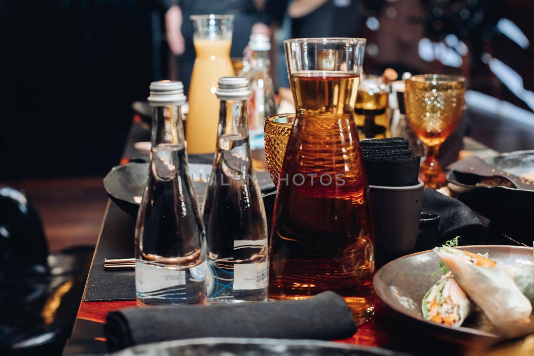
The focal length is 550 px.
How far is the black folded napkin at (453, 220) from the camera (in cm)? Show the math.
Opposite edges: (424, 189), (483, 242)
Physical size ≈ 11.0 cm
Size in the image = √((483 - 424)² + (242 - 189)²) = 79 px
Distance from the camera = focal length × physical size / size in the image = 550 × 11.0 / 79 = 76.6 cm
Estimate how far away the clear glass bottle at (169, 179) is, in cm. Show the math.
Opposite edges: (170, 80), (170, 305)
Physical size ≈ 21.5 cm
Size in the image = 305 - 80 = 225 px
Distance from the camera = focal length × physical size / size in the image = 550 × 21.5 / 225 = 52.6 cm
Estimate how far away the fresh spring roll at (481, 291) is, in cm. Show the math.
Opposite edges: (452, 247), (520, 326)
Physical size ≈ 9.3 cm
Size in the image = √((520 - 452)² + (326 - 247)²) = 104 px
Distance from the camera = focal length × physical size / size in the image = 550 × 9.3 / 104 = 49.2 cm
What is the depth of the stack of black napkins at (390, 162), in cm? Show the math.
Opposite edges: (363, 160), (420, 160)
Physical size ≈ 6.4 cm
Size in the image = 420 - 363 = 57 px
Distance from the camera = focal length × physical size / size in the image = 550 × 6.4 / 57 = 61.8 cm
